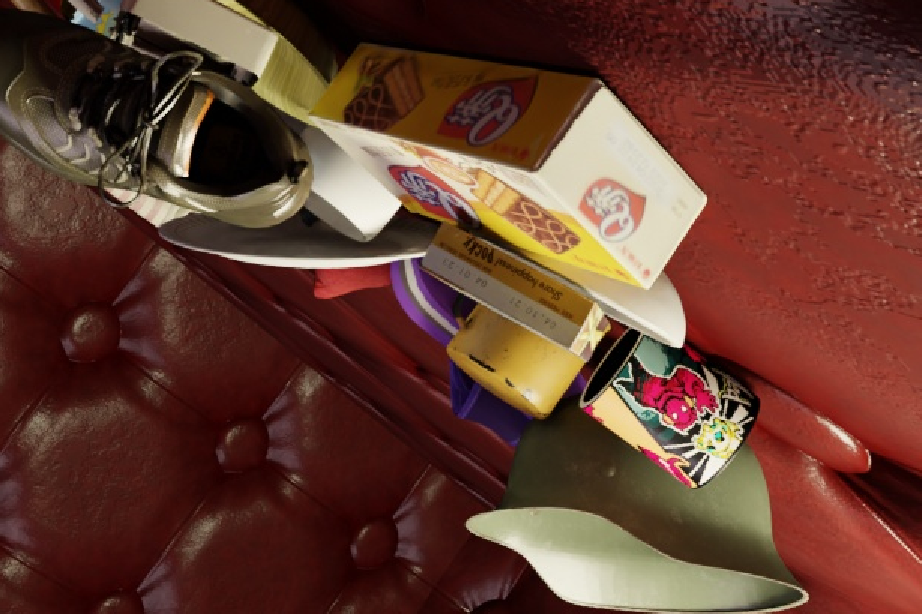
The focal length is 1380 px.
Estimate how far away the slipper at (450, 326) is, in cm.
121.6
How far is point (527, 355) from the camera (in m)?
1.048
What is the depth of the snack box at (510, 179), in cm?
78.6
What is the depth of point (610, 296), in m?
0.849
